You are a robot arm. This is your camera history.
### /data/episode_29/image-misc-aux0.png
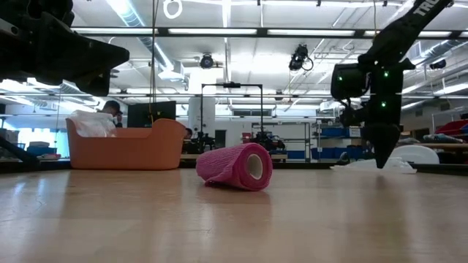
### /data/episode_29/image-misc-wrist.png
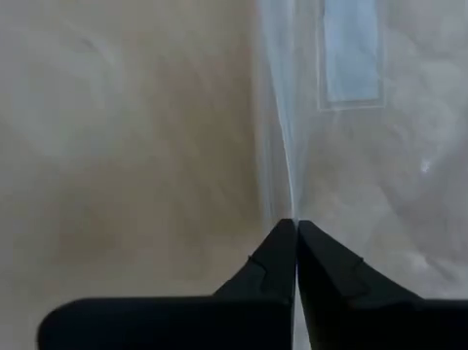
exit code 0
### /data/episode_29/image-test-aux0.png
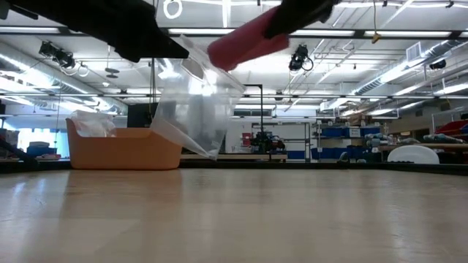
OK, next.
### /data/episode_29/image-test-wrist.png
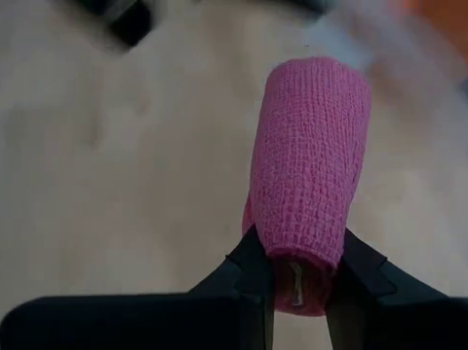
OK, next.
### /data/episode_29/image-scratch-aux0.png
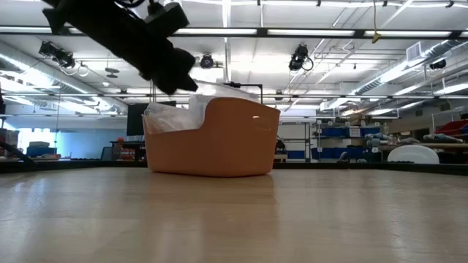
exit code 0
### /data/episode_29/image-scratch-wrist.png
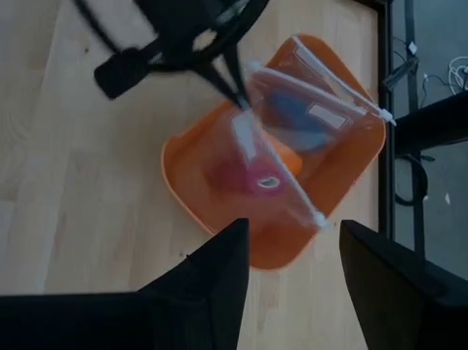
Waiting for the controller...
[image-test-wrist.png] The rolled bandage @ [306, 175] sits 9 cm from the camera.
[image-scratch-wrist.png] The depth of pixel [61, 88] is 41 cm.
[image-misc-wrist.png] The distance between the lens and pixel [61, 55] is 10 cm.
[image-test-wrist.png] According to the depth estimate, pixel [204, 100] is 37 cm from the camera.
